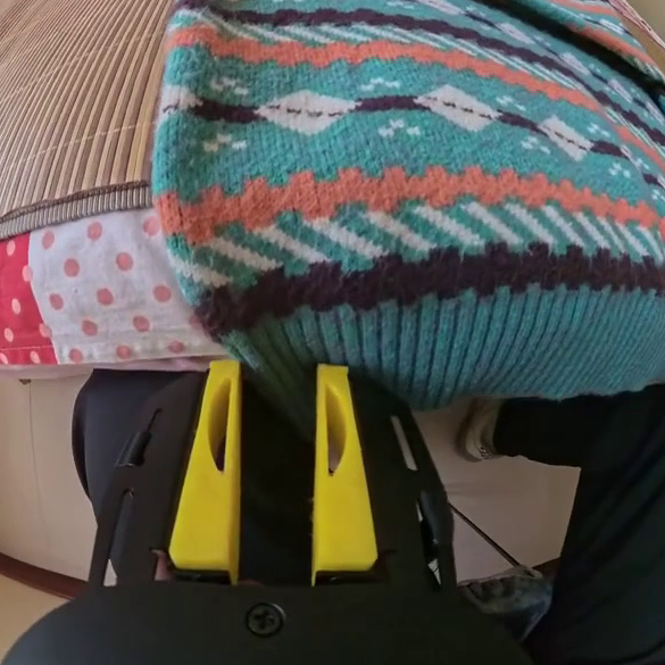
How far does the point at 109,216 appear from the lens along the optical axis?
147 mm

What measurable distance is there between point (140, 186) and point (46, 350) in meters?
0.124

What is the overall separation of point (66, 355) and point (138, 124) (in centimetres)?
15.7

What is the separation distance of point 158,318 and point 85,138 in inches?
5.48

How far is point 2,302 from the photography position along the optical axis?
0.140 m

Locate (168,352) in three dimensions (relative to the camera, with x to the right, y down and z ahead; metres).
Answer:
(-0.098, 0.011, 0.176)

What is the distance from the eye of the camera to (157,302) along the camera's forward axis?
16.2 centimetres

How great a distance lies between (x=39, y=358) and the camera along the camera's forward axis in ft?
0.510

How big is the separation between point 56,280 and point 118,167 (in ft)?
0.255

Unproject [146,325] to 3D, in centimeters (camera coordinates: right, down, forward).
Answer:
(-10.7, -0.6, 16.5)

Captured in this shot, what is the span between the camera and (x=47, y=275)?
0.143 metres

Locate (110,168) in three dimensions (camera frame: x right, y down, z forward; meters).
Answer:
(-0.126, -0.103, 0.149)

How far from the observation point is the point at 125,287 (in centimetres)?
15.6

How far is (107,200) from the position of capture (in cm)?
14.5

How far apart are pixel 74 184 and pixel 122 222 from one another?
50 millimetres

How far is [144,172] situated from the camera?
0.153m

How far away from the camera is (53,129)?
15.1 cm
